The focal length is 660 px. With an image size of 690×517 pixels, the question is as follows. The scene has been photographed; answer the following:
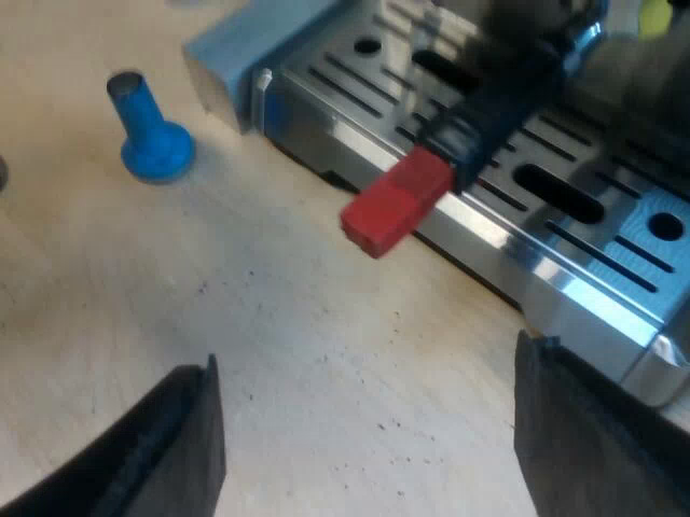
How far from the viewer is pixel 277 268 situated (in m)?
0.433

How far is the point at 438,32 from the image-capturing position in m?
0.463

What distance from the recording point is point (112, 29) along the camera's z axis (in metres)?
0.578

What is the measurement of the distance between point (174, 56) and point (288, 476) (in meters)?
0.369

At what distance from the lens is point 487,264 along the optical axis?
1.248 feet

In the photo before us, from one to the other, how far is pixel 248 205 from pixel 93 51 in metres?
0.226

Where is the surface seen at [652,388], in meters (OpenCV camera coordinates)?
(0.155, 0.061, 0.345)

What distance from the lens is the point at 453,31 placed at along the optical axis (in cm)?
46.3

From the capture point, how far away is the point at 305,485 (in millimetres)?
355

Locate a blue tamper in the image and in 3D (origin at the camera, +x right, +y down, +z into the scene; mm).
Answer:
(146, 129), at (-140, -94, 444)

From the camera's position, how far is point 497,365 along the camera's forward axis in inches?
15.26

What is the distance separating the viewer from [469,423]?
1.213 feet

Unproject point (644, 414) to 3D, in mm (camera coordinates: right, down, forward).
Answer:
(38, 19, 87)

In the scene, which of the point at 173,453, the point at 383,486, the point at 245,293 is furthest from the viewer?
the point at 245,293

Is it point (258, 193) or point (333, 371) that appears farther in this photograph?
point (258, 193)

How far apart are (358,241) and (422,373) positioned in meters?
0.148

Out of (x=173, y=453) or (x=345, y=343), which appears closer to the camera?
(x=173, y=453)

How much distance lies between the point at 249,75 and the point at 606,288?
278 millimetres
